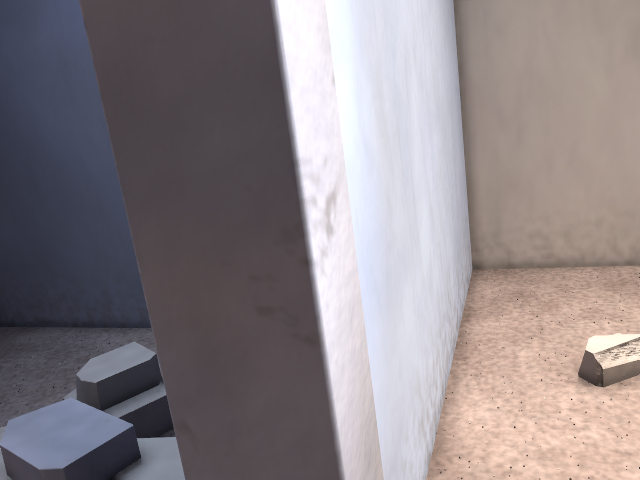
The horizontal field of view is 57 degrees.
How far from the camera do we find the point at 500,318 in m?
1.447

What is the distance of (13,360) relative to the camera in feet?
5.262

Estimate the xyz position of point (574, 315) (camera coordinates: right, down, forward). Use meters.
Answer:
(0.611, 0.181, 1.408)

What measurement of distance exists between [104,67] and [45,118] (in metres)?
1.345

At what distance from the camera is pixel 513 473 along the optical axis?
899mm

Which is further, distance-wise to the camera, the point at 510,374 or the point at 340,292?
the point at 510,374

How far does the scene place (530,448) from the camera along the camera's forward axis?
951mm

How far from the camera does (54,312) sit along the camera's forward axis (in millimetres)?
1802

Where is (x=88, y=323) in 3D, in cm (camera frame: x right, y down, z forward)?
(-70.0, 25.2, 177.2)

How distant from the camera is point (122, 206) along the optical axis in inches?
63.47

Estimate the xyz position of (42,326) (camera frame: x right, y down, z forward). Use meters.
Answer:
(-0.869, 0.271, 1.834)

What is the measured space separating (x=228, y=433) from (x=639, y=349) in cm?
93.9

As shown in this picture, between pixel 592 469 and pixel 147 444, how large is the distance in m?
0.704

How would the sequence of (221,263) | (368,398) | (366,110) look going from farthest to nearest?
1. (366,110)
2. (368,398)
3. (221,263)

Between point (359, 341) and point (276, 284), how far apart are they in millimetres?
125

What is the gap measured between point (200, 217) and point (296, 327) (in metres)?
0.108

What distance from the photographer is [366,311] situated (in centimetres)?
62.1

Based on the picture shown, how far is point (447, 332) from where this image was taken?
1.215 meters

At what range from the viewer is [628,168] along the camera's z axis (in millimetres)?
1605

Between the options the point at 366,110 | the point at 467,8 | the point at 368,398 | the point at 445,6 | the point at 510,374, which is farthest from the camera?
the point at 467,8

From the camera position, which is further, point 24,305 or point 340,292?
point 24,305

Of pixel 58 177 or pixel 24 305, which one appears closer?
pixel 58 177

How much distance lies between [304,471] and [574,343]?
3.224 ft
